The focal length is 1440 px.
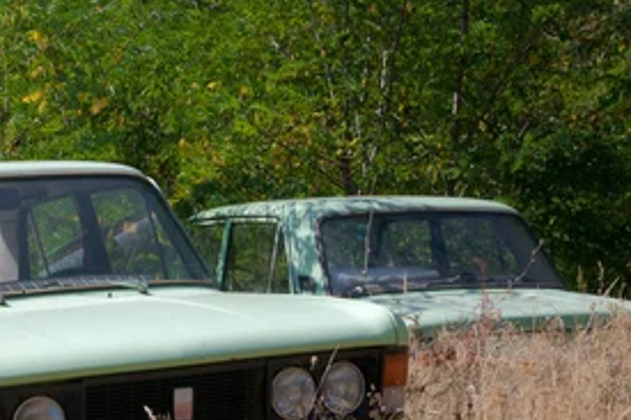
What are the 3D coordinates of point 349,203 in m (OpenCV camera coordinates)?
(0.19, -0.04, 7.92)

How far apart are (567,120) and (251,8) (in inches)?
108

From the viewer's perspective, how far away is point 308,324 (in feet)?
15.2

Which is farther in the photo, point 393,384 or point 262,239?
point 262,239

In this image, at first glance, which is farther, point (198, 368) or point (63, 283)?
point (63, 283)

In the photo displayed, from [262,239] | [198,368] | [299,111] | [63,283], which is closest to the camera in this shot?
[198,368]

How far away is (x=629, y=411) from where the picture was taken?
5.68 metres

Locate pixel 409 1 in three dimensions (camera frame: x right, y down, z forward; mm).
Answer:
(689, -1538, 10787)

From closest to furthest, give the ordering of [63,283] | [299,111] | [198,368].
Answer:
1. [198,368]
2. [63,283]
3. [299,111]

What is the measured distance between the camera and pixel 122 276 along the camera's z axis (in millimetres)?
5438

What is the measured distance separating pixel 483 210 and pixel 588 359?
202cm

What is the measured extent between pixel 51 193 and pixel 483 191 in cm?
595

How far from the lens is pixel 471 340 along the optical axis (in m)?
6.05

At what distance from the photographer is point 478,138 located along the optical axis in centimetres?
1118

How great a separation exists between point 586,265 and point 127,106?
413cm

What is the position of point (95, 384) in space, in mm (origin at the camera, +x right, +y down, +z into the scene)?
(-650, 514, 4189)

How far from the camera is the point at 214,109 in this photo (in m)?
9.65

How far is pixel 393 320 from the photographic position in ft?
15.7

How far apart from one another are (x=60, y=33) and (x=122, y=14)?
57 centimetres

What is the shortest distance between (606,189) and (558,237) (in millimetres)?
516

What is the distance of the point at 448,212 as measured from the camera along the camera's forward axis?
26.6ft

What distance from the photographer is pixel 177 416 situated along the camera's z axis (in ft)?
14.2

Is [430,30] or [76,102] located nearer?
[76,102]
